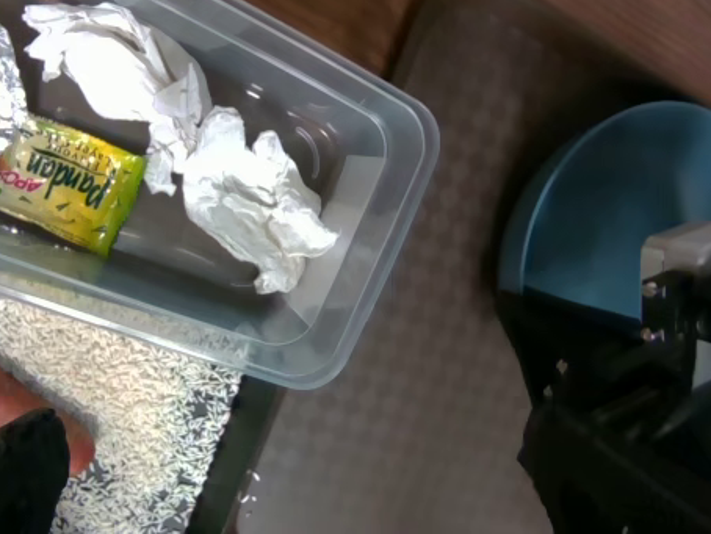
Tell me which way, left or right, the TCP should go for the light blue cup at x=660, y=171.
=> In this image, the light blue cup at x=660, y=171 sits on the gripper's right.
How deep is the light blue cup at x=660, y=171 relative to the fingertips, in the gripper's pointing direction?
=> In the pointing direction, the distance still to close between the jaws and the light blue cup at x=660, y=171 is 26.3 centimeters.
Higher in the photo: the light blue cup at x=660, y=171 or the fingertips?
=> In the photo, the light blue cup at x=660, y=171 appears higher than the fingertips.
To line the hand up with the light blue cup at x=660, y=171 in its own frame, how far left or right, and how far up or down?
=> To center the light blue cup at x=660, y=171 on the tool axis, the gripper moves 25.0 centimeters to the right and 2.9 centimeters down.
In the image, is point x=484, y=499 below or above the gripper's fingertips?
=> In the image, point x=484, y=499 is below the gripper's fingertips.
